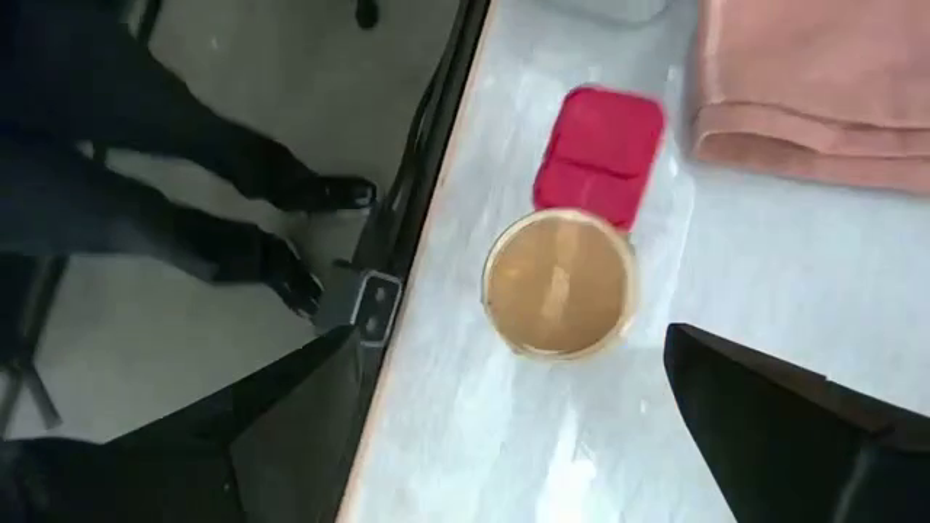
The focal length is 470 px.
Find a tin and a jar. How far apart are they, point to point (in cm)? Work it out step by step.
Tin: pixel (599, 138), depth ≈ 21.4 cm
Jar: pixel (560, 284), depth ≈ 18.1 cm
Gap across the image ≈ 6.9 cm
Depth gap = 21.4 - 18.1 = 3.3 cm
Straight-line distance = sqrt(gap across the image^2 + depth gap^2) = sqrt(6.9^2 + 3.3^2) = 7.6 cm
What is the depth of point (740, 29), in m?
0.266
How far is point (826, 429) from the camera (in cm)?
6.4
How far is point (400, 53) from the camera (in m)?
1.208
